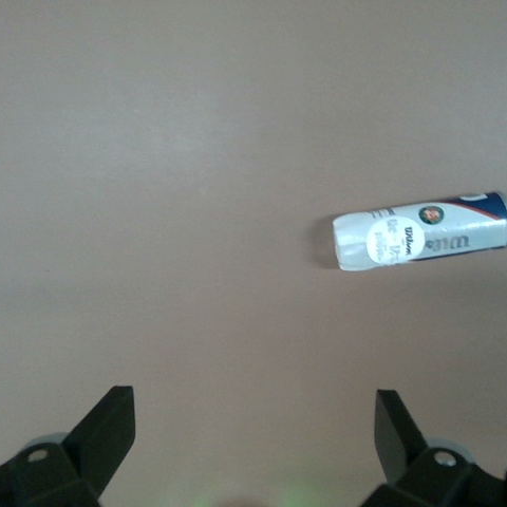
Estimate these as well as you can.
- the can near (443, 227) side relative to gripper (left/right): right
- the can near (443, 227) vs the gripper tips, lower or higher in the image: higher
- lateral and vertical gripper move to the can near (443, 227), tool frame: right: 20.7 cm, up: 7.0 cm
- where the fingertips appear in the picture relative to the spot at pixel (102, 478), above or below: above
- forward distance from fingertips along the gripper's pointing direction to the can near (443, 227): 34.1 cm
